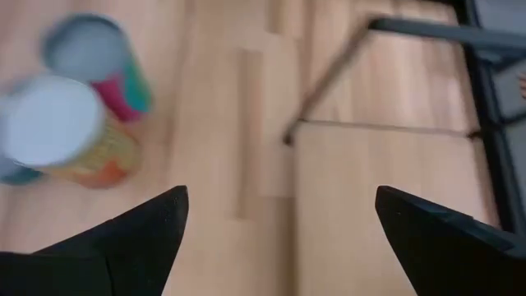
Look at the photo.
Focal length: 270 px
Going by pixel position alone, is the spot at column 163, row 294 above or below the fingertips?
Below.

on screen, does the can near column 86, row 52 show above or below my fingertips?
Above.

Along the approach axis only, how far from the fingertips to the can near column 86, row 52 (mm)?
131mm.

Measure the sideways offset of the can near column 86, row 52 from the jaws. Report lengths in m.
Left: 0.152m.

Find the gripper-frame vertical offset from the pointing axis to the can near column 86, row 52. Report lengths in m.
Up: 0.054m.

